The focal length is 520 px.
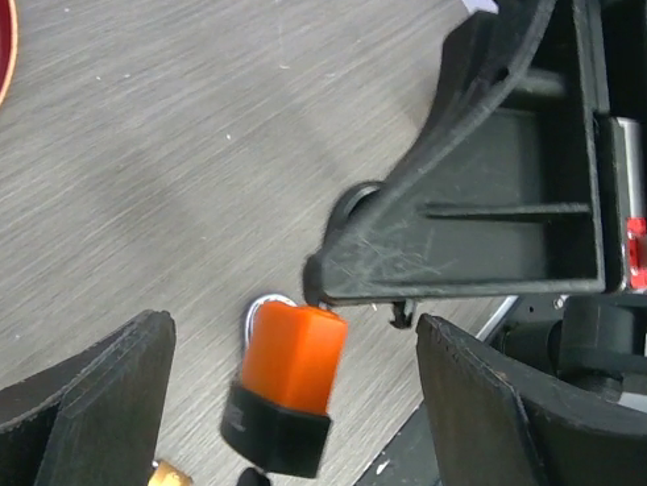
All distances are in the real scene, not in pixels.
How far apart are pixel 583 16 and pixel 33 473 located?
0.566ft

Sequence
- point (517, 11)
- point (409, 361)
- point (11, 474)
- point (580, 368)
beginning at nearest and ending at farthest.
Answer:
point (11, 474), point (517, 11), point (580, 368), point (409, 361)

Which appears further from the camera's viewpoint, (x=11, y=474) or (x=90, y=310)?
(x=90, y=310)

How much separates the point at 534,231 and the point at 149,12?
0.389 meters

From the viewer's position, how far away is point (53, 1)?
0.388 metres

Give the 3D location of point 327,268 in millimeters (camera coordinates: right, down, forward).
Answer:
(1, 6, 132)

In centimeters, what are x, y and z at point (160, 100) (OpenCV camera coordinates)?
(-13.1, -11.3, 41.2)

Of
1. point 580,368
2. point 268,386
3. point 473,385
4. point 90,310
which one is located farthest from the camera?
point 580,368

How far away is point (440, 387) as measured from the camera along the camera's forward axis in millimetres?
126

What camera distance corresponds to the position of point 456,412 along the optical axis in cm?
11.3

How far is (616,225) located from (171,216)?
1.049ft

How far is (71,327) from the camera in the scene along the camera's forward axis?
34.2 cm

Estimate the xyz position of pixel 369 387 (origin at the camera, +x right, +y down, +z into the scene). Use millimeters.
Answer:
(40, 125, 444)

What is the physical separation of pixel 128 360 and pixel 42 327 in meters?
0.270

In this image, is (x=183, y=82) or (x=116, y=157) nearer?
(x=116, y=157)

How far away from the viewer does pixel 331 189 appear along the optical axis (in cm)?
47.3

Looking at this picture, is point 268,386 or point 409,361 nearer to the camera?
point 268,386

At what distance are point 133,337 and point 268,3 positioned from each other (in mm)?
445

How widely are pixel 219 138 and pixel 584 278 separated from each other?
1.119 feet

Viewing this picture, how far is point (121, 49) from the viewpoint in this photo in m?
0.406

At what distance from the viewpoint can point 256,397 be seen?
0.125 meters

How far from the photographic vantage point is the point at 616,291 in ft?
0.462

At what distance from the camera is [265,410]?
0.122 meters
